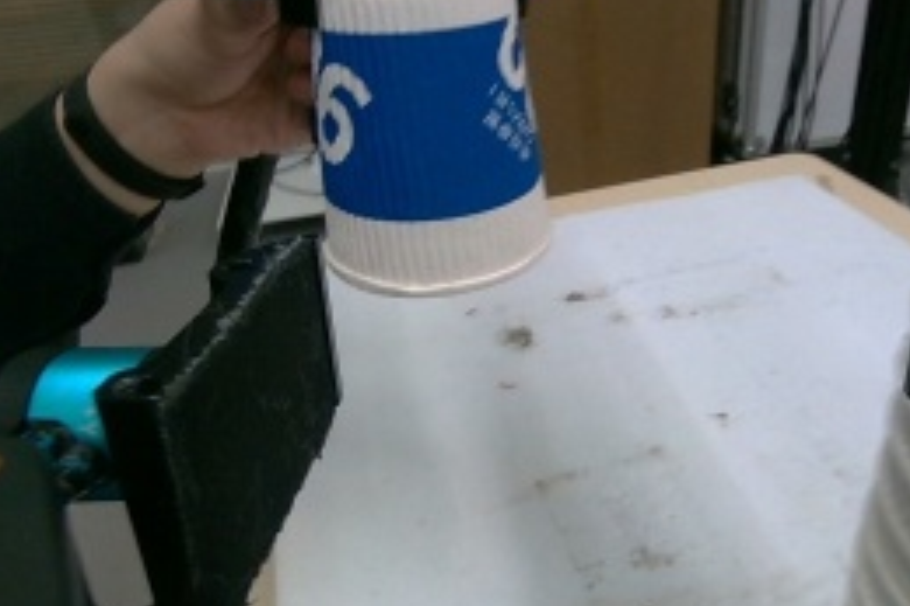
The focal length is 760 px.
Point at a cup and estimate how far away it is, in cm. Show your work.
Pixel: (425, 127)
Endpoints: (315, 126), (531, 107)
Span in the image = √((531 - 315)² + (126 - 107)²) = 217 px
Real span ≈ 6.4 cm
Distance from the camera = focal length · real span / span in the image = 760 · 6.4 / 217 = 22.4 cm
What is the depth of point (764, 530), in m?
0.382
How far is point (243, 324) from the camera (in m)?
0.081
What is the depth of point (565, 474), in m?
0.425
